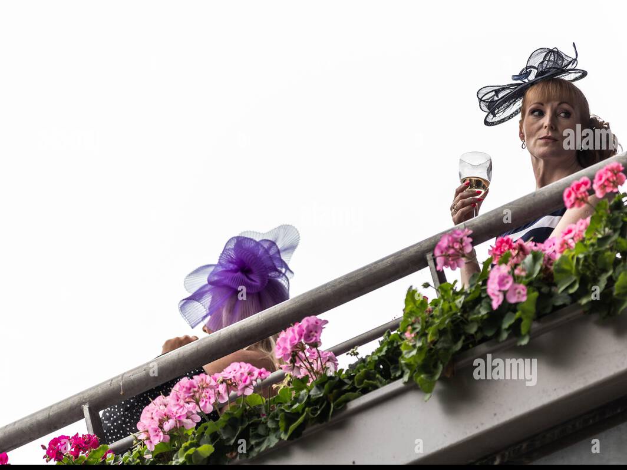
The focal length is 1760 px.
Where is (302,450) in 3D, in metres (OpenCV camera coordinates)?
(-0.03, 0.64, 5.20)

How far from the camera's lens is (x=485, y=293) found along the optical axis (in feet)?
16.0

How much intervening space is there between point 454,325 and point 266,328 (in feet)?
3.08

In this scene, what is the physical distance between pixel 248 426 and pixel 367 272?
0.61 m

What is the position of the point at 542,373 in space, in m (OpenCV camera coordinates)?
(0.61, 0.37, 4.70)

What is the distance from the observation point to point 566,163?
6742mm

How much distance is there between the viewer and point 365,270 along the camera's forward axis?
18.2 feet

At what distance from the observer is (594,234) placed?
476 cm

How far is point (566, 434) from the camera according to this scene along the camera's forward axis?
501 cm

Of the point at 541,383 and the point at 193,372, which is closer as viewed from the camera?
the point at 541,383

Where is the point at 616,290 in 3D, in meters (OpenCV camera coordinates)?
(0.78, 0.14, 4.54)

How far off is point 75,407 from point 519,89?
2.64 metres

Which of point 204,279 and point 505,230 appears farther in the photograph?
point 204,279

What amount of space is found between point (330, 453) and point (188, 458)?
51cm

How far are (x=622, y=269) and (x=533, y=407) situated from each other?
44 centimetres

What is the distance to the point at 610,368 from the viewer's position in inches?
179

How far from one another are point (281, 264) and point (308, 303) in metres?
2.48

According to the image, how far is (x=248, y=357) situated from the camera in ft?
24.1

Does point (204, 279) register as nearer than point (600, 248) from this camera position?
No

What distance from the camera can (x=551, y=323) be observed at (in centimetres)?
471

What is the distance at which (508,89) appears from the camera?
768cm
